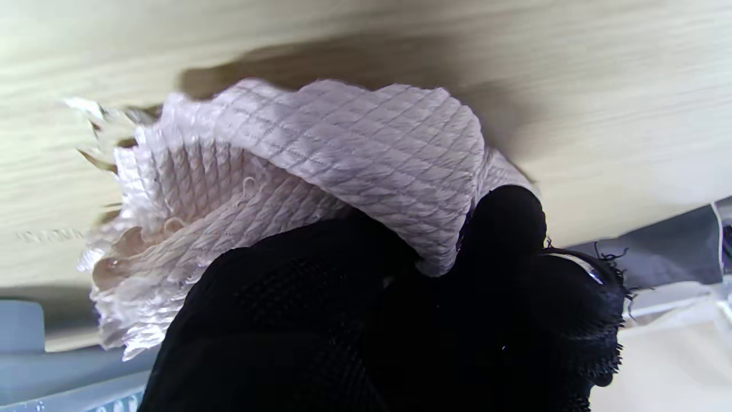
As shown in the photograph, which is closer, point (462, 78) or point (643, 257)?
point (462, 78)

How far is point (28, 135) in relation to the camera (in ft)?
0.22

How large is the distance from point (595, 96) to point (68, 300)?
0.990 feet

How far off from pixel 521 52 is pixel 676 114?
4.07 inches

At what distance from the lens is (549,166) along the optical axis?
0.15 m

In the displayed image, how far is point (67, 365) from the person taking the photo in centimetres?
18.0

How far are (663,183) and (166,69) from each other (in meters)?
0.33

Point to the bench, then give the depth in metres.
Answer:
[600, 86], 0.095 metres

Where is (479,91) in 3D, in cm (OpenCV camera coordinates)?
(3.4, -3.3, 8.5)

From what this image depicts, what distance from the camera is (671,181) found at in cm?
23.6

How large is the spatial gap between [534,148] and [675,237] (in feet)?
1.73

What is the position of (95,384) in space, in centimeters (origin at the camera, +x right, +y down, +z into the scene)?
(-15.6, 10.3, 18.5)

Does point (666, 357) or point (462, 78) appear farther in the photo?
point (666, 357)

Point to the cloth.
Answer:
(343, 166)

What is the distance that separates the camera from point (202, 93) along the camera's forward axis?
68mm

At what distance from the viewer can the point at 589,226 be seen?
369mm

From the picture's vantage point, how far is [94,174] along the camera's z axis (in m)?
0.09

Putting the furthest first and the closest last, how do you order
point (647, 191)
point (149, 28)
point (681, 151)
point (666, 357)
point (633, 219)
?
point (666, 357) → point (633, 219) → point (647, 191) → point (681, 151) → point (149, 28)

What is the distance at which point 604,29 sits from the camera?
7.4 centimetres
